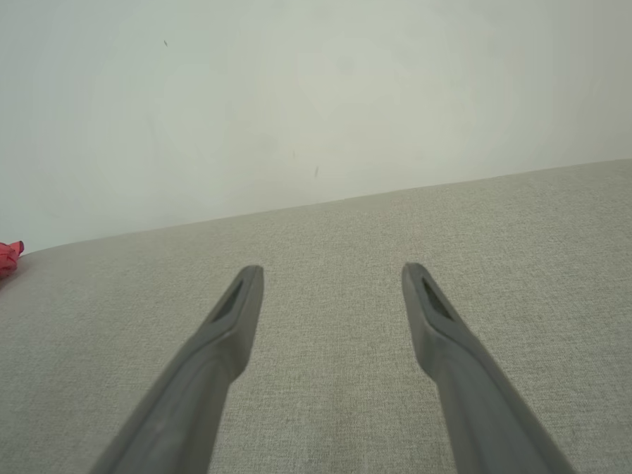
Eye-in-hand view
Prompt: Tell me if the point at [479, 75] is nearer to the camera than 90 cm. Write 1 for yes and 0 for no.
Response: 1

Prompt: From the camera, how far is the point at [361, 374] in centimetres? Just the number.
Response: 21.2

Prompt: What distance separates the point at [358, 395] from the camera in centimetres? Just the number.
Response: 20.0

